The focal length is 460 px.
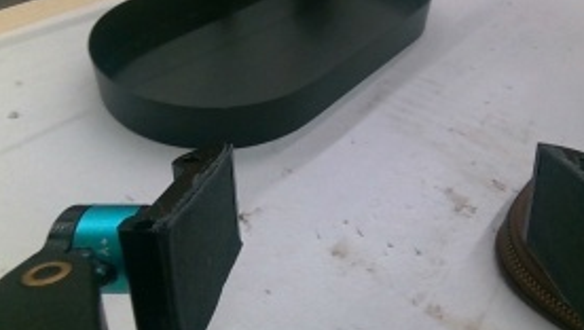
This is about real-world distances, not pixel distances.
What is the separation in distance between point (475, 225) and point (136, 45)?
25.8 cm

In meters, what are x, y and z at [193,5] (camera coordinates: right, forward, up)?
(-0.075, 0.369, 0.124)

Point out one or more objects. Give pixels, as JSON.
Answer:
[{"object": "pouch", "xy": [530, 259]}]

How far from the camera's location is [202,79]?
317 mm

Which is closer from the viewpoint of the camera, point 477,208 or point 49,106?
point 477,208

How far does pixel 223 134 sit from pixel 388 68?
14.6 centimetres

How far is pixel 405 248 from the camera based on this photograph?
221 millimetres

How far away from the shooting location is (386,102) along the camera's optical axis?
1.011 ft

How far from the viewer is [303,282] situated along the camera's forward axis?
0.207 meters

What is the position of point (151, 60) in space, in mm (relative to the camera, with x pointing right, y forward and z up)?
(-96, 331, 72)

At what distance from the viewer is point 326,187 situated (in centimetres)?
24.9

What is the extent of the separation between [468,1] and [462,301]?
34.0 centimetres

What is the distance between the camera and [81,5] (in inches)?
15.44

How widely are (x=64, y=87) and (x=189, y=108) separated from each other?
0.107 m

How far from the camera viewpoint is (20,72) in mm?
316

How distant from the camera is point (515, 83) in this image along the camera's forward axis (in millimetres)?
334

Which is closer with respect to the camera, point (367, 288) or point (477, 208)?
point (367, 288)

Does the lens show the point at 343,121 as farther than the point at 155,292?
Yes
